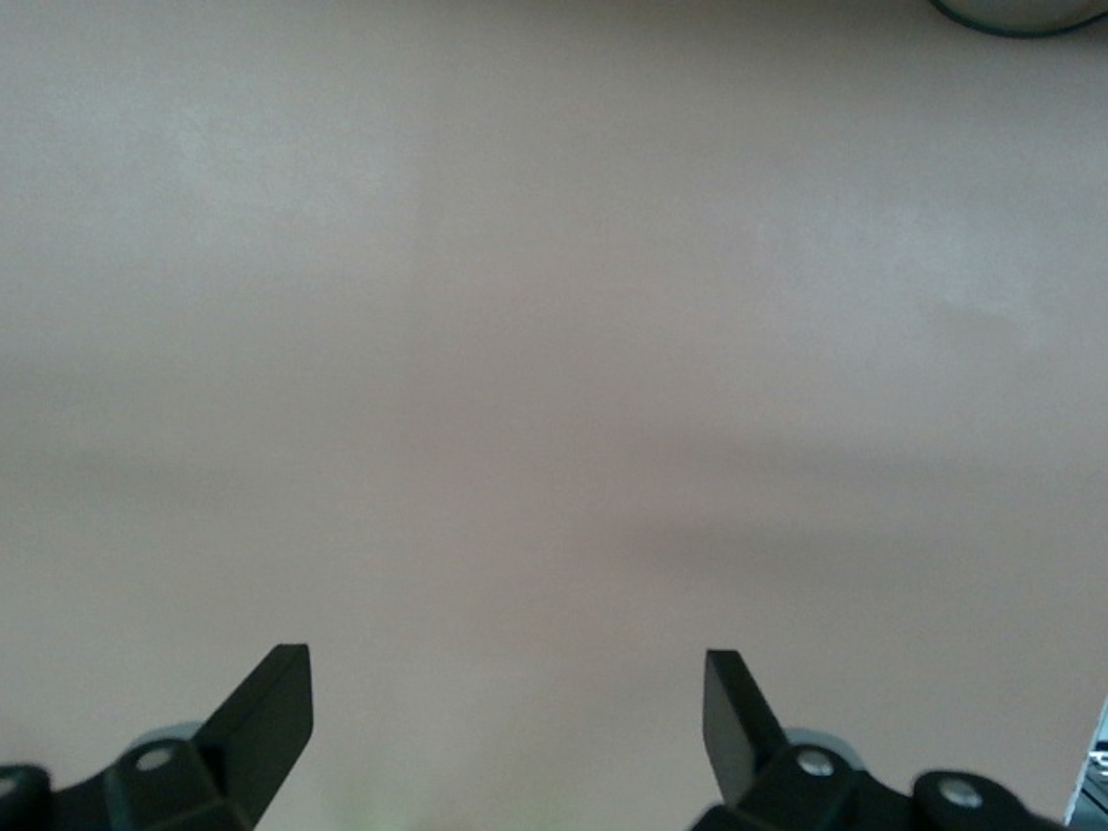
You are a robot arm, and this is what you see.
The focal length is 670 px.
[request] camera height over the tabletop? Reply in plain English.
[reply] The camera is at 59.1 centimetres.
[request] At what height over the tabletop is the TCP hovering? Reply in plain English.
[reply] The tips are 44.3 centimetres up.
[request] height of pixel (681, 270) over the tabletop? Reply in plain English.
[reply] It's 0.0 centimetres up.
